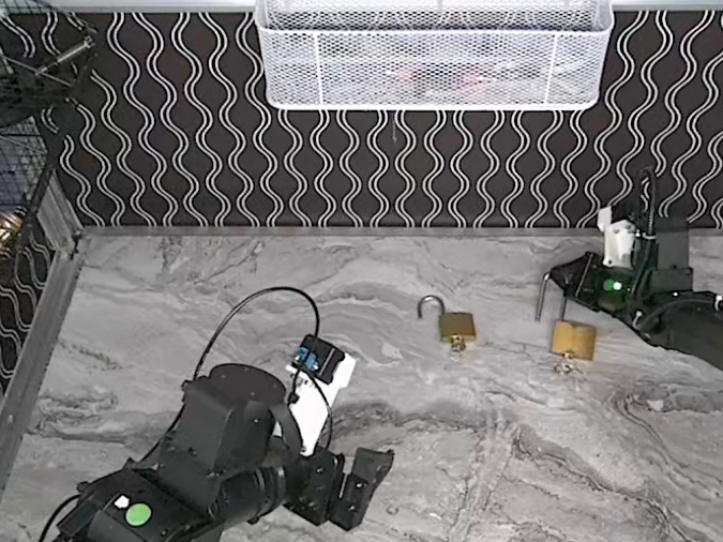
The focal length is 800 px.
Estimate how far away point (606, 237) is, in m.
1.050
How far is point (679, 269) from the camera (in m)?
0.934
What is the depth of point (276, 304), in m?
1.143
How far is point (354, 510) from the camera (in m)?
0.664
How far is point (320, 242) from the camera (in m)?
1.217
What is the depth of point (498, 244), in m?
1.220
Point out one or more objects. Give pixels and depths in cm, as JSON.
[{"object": "small brass padlock", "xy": [455, 329], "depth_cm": 111.0}]
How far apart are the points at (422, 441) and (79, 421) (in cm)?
43.9
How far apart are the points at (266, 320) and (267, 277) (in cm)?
8.6
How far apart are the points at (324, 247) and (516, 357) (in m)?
0.342
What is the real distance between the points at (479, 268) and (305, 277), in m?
0.257
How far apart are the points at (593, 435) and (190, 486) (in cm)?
60.2
